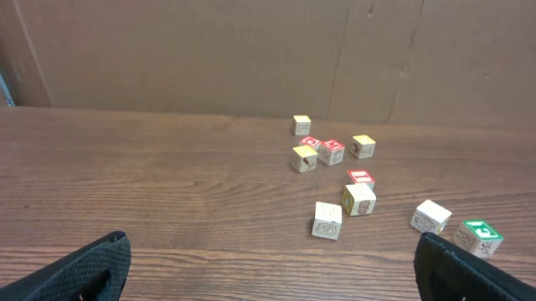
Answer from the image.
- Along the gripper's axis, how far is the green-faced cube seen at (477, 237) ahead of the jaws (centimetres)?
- Around 15.3 cm forward.
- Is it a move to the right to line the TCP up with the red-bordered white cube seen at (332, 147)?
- Yep
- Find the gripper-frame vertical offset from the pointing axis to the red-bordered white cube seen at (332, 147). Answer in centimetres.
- It's 11.9 cm down in the gripper's frame.
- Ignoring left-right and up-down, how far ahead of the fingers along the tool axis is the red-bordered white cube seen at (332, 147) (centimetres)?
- Roughly 33.4 cm ahead of the tips.
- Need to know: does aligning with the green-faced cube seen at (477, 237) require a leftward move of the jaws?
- Nope
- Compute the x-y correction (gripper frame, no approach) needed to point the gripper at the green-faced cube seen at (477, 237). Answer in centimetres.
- Shift 23.0 cm right and 14.3 cm down.
